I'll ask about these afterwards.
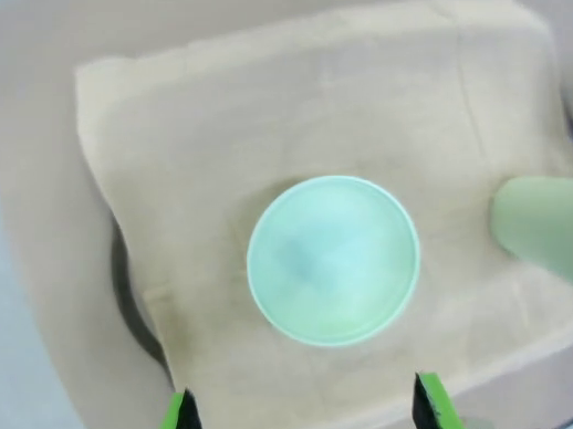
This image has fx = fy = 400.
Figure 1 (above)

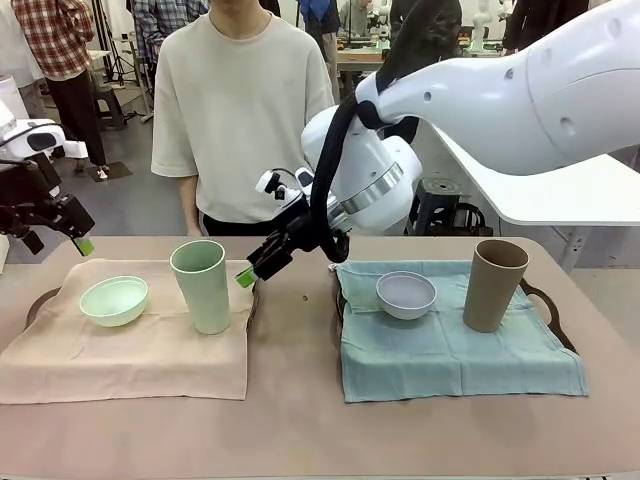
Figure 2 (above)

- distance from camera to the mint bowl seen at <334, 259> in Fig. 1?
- ~29.6 centimeters
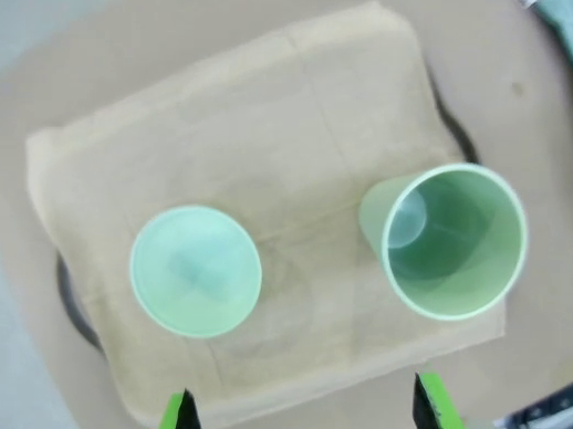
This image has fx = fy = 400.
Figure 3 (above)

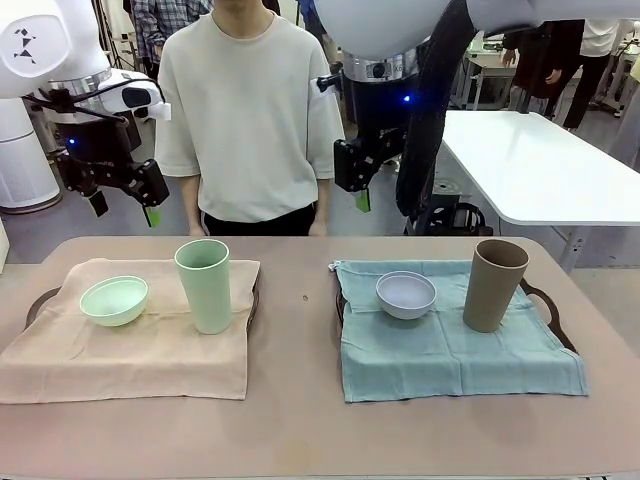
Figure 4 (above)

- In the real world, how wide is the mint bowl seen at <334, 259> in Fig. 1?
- ~11.8 centimeters
